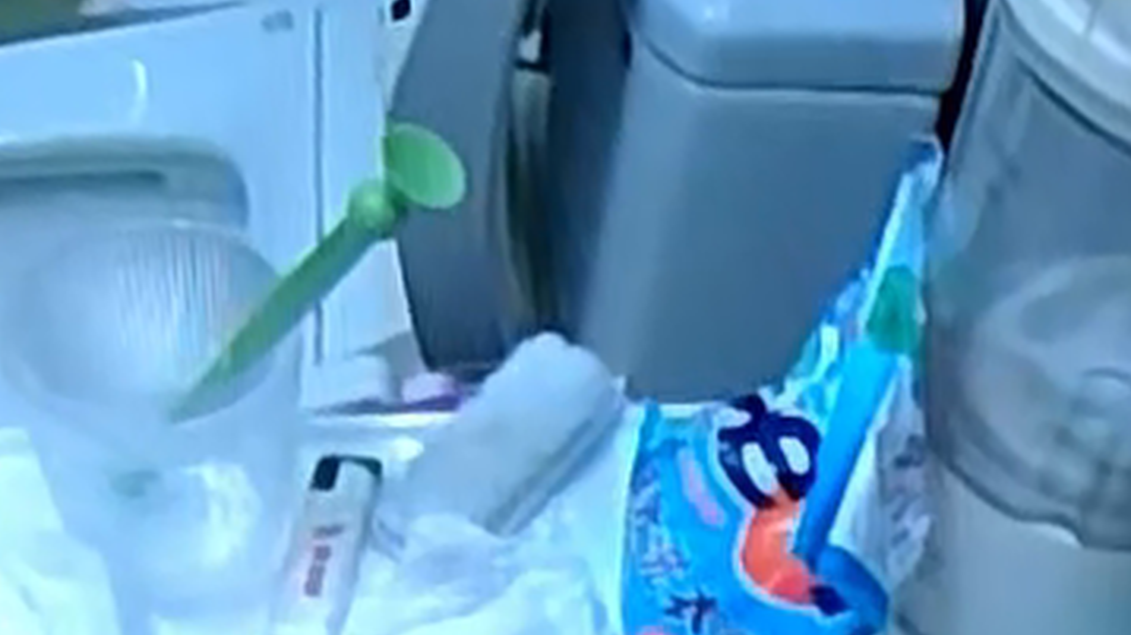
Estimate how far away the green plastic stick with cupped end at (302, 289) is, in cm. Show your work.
Opposite edges: (418, 125), (195, 417)
Physical size ≈ 10.3 cm
Size in the image = √((418 − 195)² + (417 − 125)²) = 367 px
Focal length ≈ 2160 px
Depth = focal length × physical size ÷ size in the image = 2160 × 10.3 ÷ 367 = 60.6 cm
